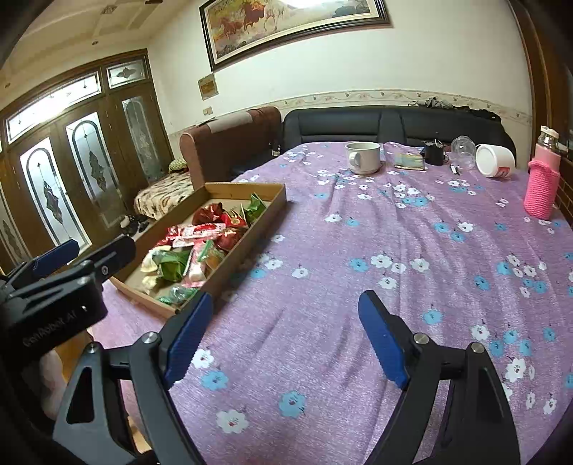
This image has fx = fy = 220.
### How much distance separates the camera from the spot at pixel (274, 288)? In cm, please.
24.6

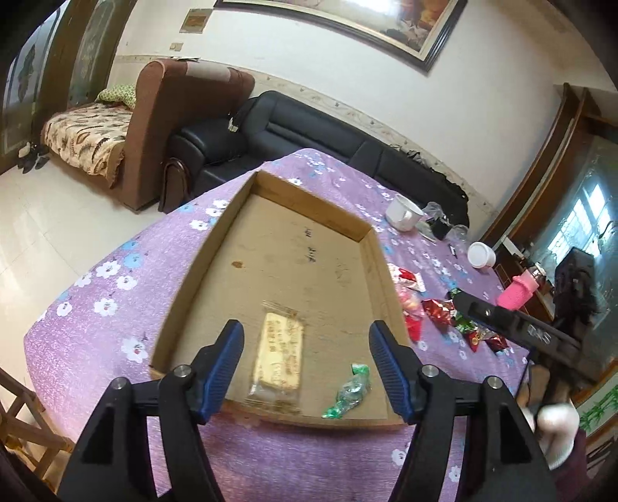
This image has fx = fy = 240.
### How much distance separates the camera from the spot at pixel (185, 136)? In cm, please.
103.8

